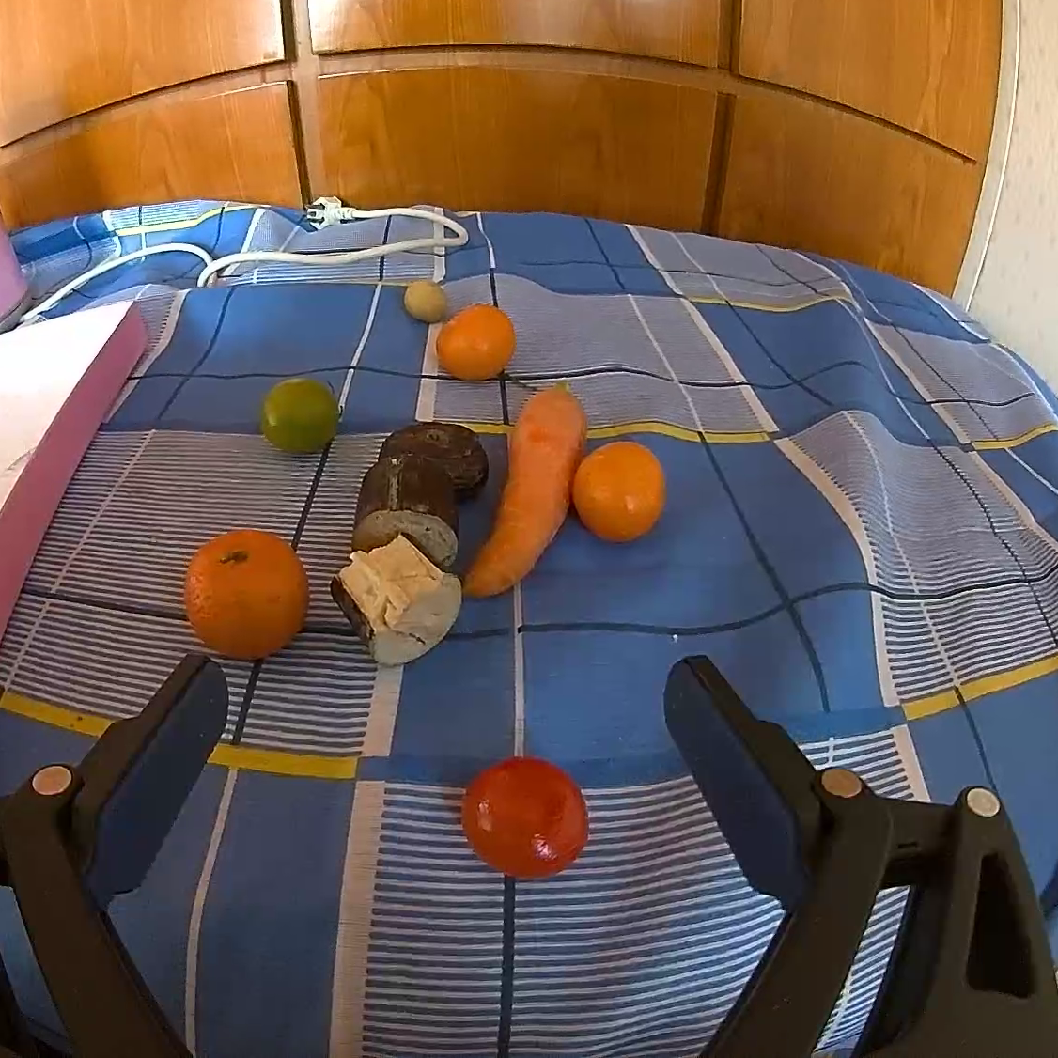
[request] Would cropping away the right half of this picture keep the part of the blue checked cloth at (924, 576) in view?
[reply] no
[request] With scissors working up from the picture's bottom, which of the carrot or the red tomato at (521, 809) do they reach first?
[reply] the red tomato
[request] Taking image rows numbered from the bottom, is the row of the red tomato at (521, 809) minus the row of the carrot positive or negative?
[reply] negative
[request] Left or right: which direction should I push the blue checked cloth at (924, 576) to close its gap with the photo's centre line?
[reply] left
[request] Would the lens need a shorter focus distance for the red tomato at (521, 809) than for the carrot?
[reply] yes
